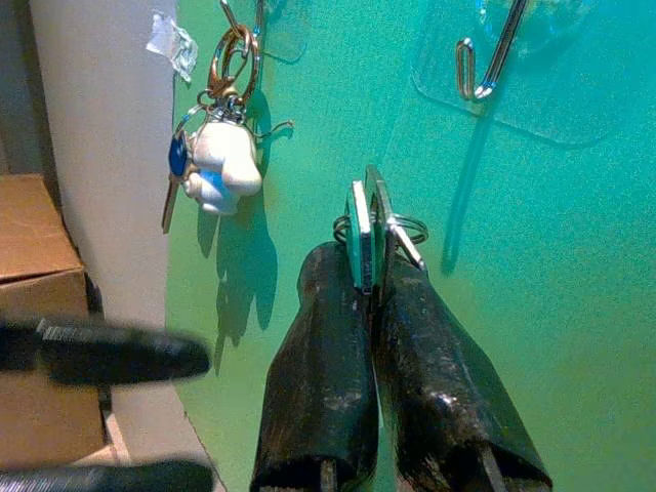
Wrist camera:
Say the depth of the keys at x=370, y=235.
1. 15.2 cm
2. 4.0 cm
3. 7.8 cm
3. 7.8 cm
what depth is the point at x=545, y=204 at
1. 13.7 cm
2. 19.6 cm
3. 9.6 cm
3. 9.6 cm
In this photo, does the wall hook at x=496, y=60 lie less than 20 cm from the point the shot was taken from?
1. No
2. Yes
2. Yes
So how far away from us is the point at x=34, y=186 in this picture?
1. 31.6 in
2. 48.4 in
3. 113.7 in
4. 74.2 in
1. 31.6 in
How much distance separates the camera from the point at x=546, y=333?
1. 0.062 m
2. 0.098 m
2. 0.098 m
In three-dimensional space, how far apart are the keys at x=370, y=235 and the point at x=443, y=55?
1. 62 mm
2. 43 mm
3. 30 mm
1. 62 mm
